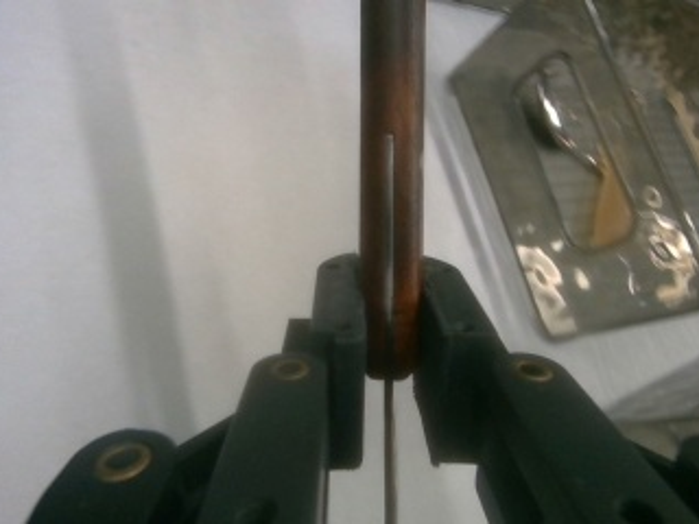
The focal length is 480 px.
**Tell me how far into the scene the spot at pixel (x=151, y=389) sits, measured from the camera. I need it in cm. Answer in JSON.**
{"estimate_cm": 13.4}

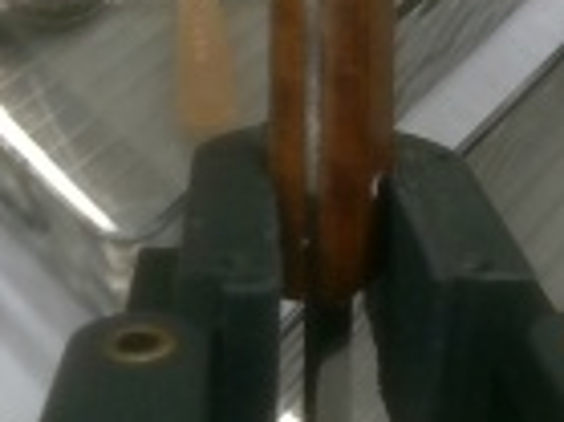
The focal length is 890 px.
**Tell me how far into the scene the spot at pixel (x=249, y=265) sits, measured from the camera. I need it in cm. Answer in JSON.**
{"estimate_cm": 7.7}

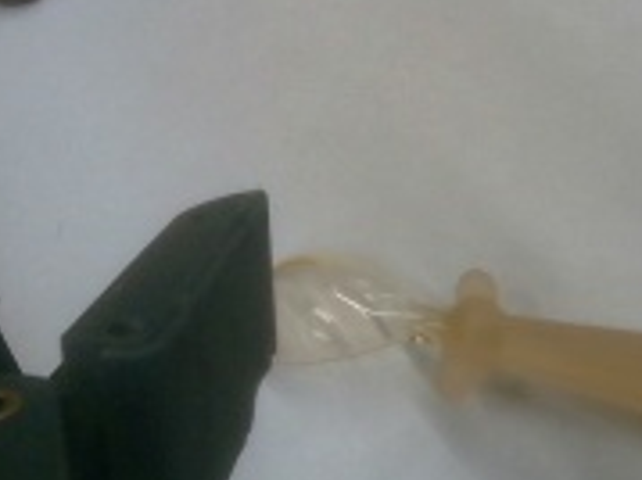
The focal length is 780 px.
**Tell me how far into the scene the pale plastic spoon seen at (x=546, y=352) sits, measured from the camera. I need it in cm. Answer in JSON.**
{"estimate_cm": 14.8}

